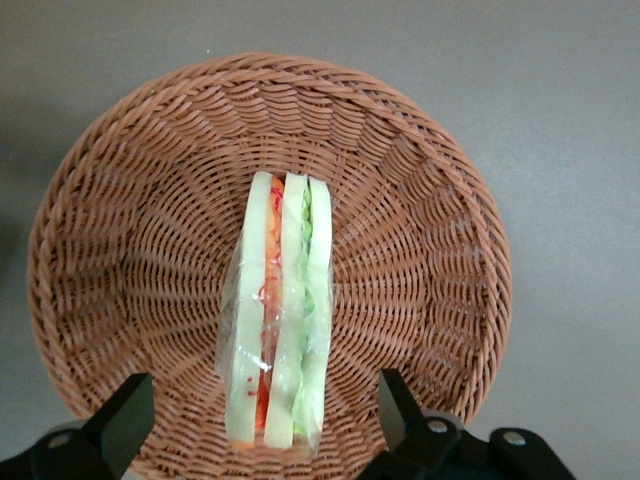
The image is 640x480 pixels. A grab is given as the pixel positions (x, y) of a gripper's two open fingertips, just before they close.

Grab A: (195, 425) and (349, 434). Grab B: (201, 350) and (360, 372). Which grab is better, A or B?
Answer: B

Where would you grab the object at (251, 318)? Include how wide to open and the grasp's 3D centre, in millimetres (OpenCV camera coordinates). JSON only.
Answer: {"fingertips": [[220, 343], [342, 356]], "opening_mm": 60, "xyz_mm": [-20, 52, 191]}

